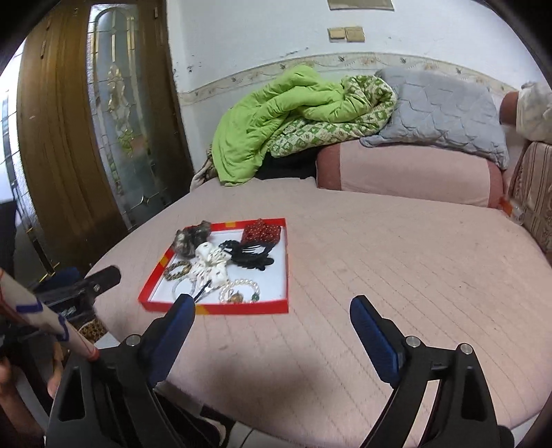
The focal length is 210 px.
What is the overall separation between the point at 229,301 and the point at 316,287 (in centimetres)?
14.5

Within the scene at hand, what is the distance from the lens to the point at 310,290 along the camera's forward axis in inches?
13.29

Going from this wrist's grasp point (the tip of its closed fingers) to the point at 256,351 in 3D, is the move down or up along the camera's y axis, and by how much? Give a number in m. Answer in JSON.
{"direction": "down", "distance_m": 0.112}

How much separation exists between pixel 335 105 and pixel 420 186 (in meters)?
0.43

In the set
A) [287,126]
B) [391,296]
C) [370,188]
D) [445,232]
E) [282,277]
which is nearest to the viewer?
[391,296]

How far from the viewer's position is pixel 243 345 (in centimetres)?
25.9

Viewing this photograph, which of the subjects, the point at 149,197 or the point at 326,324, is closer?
the point at 326,324

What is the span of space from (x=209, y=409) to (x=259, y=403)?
0.07m

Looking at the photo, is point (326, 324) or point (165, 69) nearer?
point (326, 324)

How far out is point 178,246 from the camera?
0.42 metres

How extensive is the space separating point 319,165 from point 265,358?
714 millimetres

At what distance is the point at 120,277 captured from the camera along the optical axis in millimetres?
162

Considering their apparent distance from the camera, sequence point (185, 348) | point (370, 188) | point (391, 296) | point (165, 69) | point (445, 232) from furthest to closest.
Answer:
1. point (165, 69)
2. point (370, 188)
3. point (445, 232)
4. point (391, 296)
5. point (185, 348)

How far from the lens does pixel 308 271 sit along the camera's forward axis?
38.0 centimetres

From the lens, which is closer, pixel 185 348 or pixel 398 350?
pixel 398 350

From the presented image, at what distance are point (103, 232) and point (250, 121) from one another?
0.88 m

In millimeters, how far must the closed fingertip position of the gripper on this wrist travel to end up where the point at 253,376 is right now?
164

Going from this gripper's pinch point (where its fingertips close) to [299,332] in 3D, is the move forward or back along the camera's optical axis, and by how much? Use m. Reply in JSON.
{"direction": "forward", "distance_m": 0.138}

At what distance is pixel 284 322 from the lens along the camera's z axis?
0.936ft

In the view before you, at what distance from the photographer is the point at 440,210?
50.8 cm

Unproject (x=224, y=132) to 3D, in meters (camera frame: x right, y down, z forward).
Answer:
(-0.221, -0.485, 0.873)

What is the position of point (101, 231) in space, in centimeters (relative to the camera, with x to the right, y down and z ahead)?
(-83.5, -3.4, 79.1)

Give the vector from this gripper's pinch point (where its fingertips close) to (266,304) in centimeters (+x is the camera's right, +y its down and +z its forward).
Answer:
(-0.9, 5.7, 16.1)

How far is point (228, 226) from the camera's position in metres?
0.52

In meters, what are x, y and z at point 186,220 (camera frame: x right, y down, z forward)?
(-0.277, -0.057, 0.645)

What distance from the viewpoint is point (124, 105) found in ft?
2.46

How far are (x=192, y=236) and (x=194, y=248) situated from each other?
0.03 meters
